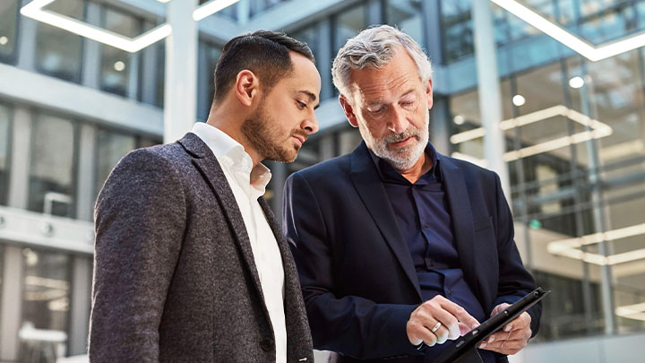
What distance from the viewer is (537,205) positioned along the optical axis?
12.9 m

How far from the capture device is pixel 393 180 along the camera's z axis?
99.3 inches

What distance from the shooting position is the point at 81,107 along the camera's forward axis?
12.5 meters

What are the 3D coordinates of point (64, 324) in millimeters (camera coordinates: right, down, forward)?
(-4128, 2297, 12656)

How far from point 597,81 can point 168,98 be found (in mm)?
7307

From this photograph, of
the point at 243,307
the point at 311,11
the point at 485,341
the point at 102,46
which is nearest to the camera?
the point at 243,307

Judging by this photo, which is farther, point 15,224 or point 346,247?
point 15,224

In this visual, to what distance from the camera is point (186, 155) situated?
6.14 feet

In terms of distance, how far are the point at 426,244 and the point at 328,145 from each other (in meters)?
12.5

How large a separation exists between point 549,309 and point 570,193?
1876 millimetres

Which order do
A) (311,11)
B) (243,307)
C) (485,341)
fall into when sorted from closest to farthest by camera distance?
1. (243,307)
2. (485,341)
3. (311,11)

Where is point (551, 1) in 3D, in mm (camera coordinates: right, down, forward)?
(3687, -2900, 12719)

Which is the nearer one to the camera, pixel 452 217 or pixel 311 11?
pixel 452 217

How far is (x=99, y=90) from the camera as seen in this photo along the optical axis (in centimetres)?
1277

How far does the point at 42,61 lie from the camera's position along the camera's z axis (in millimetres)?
11375

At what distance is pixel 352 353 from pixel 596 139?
11071mm

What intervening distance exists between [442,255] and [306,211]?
0.43 metres

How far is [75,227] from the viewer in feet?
42.1

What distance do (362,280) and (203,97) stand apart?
36.5 ft

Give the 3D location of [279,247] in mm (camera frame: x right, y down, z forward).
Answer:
(-113, 173, 2061)

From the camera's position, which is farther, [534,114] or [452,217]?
[534,114]

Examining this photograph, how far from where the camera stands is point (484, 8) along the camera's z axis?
12.1m

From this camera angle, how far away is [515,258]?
2.53 m
